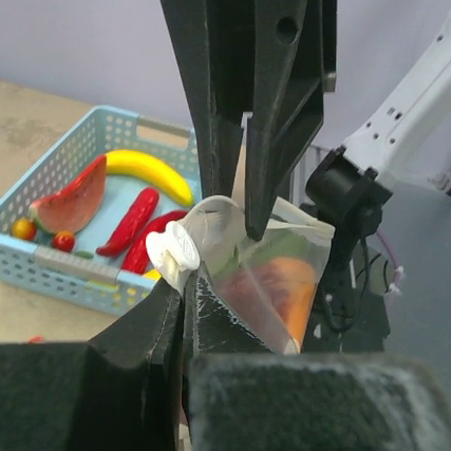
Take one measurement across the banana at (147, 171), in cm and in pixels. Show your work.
Actual size ≈ 13.6 cm
Edge pixels: (106, 154), (190, 190)
Size in the image = √((190 - 106)² + (190 - 154)²) = 91 px
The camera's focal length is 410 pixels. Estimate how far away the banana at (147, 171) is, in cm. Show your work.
Depth = focal length · actual size / size in the image = 410 · 13.6 / 91 = 61.3 cm
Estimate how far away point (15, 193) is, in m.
0.427
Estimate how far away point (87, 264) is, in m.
0.367
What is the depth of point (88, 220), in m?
0.517
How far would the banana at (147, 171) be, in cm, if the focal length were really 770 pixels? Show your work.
Depth = focal length · actual size / size in the image = 770 · 13.6 / 91 = 115.1 cm
